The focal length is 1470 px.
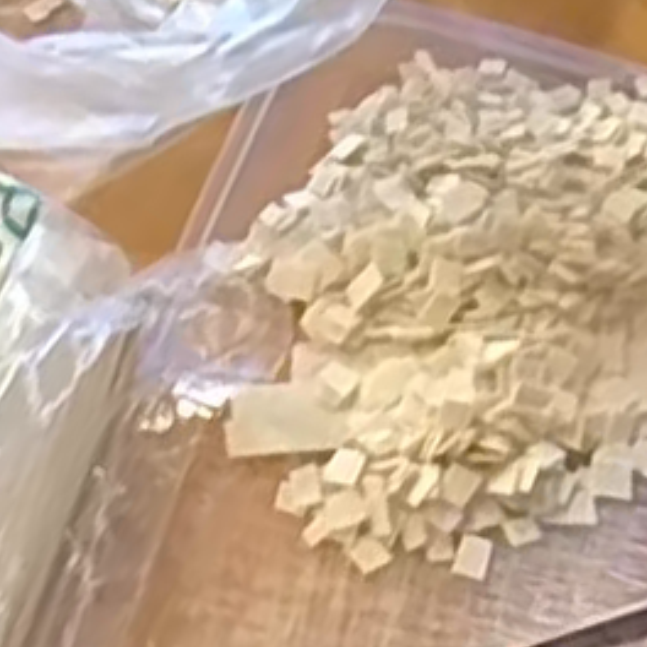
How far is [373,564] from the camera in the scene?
303 mm

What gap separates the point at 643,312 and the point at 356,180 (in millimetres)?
69

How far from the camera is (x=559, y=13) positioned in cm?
35.0

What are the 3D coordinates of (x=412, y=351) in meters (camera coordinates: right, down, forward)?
(0.019, 0.006, 0.315)

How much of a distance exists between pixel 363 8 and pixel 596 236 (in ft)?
0.236

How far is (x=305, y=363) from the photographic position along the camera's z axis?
0.316m

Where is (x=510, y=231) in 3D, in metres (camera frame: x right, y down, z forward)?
(0.040, -0.020, 0.315)

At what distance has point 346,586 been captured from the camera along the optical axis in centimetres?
30.2

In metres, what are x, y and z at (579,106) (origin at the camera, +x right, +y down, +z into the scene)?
(0.059, -0.050, 0.337)

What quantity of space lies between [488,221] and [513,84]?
1.66 inches

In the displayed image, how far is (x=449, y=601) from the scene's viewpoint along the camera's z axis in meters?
0.302

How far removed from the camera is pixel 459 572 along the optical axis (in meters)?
0.303

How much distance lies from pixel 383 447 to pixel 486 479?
0.072 ft

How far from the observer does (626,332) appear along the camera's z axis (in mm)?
316

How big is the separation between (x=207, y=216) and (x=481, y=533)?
0.093m

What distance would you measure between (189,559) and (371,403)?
4.8cm

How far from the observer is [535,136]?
1.080 ft

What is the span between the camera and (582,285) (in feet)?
1.031
